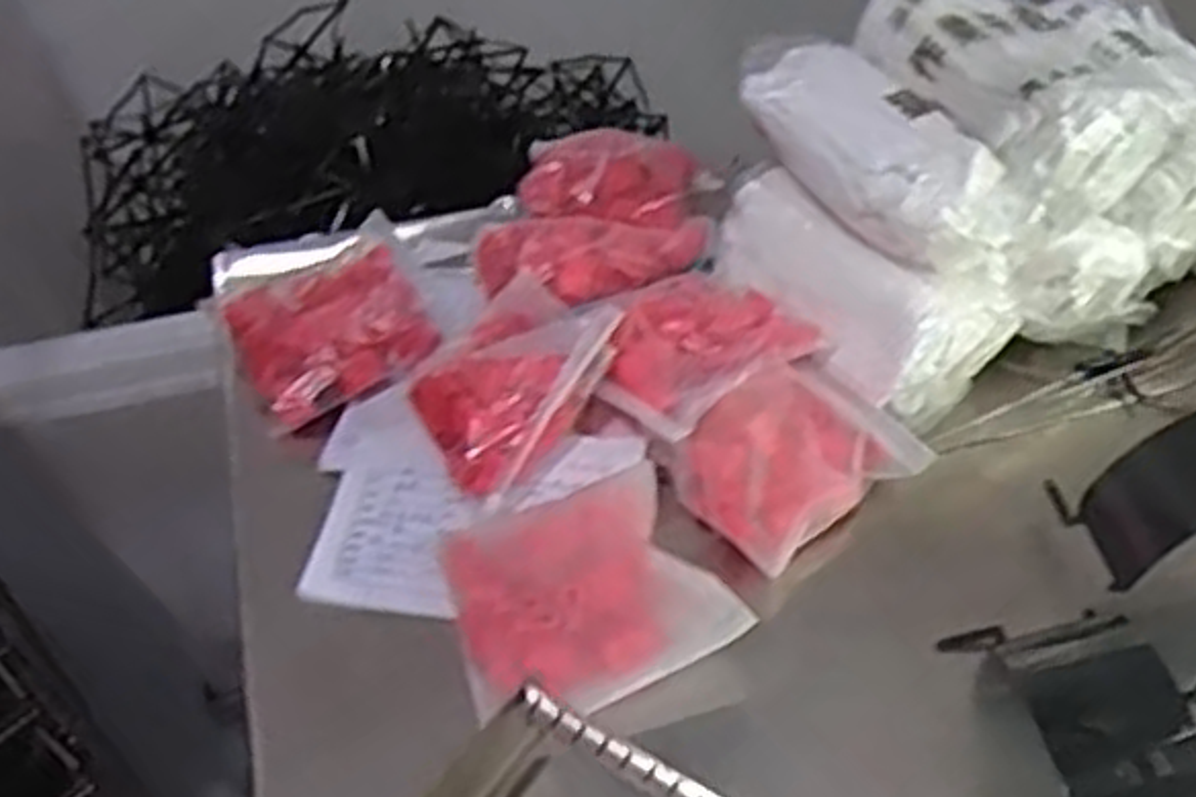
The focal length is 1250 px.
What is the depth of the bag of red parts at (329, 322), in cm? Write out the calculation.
Opposite edges: (241, 373), (413, 279)
True size: about 12.5 cm
Apparent size = sqrt((413 - 241)^2 + (373 - 279)^2) = 196 px
Distance from the camera = focal length * true size / apparent size = 1250 * 12.5 / 196 = 79.7 cm
